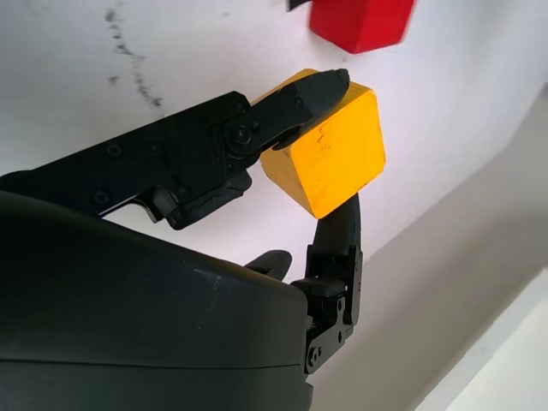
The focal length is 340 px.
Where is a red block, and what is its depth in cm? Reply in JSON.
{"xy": [360, 26], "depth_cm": 19.8}
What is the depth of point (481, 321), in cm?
70.1
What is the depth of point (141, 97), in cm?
19.3
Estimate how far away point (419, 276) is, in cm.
74.4
